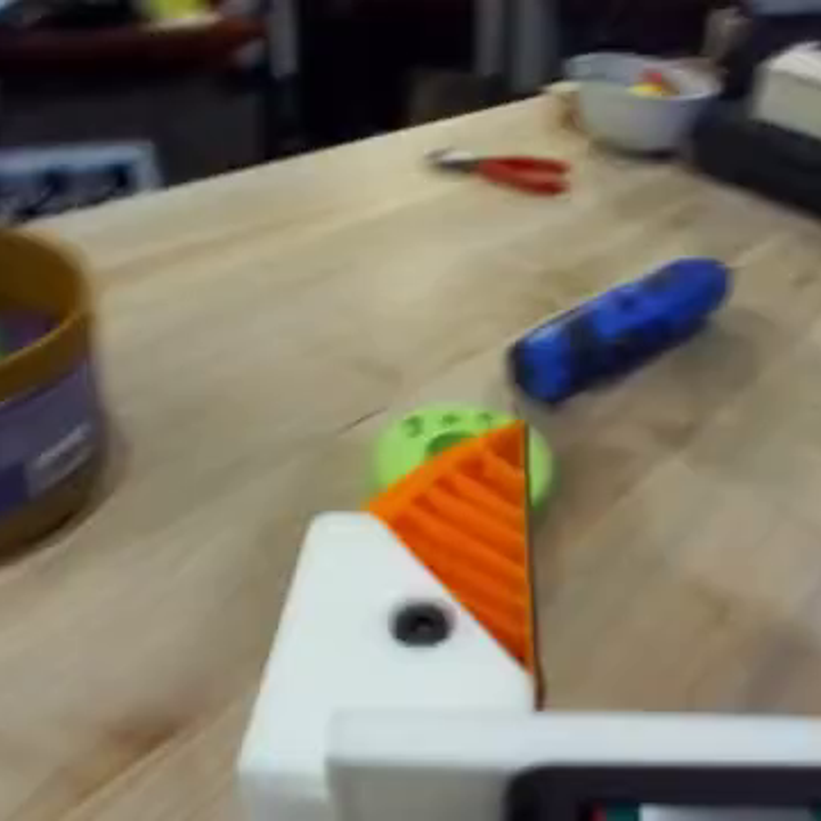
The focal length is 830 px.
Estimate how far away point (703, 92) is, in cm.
86.7
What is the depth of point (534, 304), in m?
0.584
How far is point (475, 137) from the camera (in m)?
0.842
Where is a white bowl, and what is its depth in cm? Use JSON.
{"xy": [637, 124], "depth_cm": 82.8}
